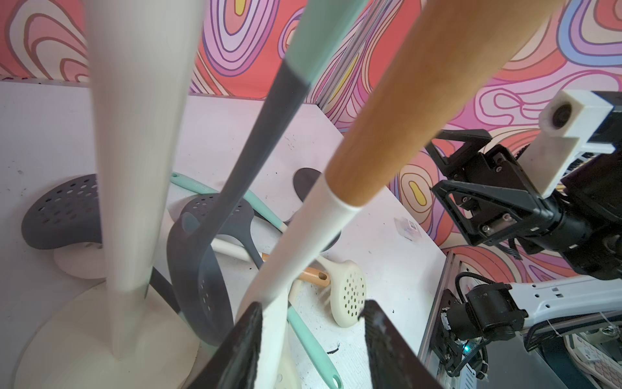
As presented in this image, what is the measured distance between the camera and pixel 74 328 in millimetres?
210

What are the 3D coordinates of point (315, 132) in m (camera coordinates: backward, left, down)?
(-0.745, -0.010, -0.190)

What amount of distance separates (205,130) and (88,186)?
9.78 inches

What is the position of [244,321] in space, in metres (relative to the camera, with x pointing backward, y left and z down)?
(-0.080, 0.025, 0.045)

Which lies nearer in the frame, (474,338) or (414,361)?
(414,361)

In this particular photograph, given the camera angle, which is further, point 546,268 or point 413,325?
point 546,268

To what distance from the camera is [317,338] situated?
334 millimetres

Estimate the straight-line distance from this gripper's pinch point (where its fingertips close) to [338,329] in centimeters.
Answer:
31.4

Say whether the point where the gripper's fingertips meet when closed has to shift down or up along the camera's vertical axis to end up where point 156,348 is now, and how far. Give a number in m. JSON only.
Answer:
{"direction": "down", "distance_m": 0.108}

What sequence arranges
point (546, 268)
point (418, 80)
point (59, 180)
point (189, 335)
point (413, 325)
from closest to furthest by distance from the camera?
point (418, 80)
point (189, 335)
point (59, 180)
point (413, 325)
point (546, 268)

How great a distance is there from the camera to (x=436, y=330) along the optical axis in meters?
0.469

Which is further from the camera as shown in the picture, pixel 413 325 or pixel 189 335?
pixel 413 325

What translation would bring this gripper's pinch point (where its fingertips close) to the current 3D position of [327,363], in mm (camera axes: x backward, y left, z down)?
(-169, -18, 146)

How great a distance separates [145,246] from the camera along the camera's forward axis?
0.294ft

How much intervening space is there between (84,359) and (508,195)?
1.375 feet

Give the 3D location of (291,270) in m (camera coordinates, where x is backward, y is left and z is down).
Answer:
(-0.079, 0.008, 0.027)

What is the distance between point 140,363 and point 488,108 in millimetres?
873

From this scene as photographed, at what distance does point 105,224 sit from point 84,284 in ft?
0.819

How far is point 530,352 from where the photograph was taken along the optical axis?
24.88 inches

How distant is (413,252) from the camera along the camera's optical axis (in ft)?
2.033

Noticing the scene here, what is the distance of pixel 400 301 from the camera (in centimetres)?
47.5

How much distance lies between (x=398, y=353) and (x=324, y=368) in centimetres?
24.9

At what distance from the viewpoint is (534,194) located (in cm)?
20.8

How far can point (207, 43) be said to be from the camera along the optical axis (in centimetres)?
49.8

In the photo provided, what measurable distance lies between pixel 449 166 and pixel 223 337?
1.014 ft

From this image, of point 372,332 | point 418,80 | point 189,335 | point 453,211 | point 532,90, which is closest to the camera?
point 418,80

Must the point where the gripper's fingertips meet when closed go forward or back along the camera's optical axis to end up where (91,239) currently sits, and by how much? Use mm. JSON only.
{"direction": "forward", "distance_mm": 129}
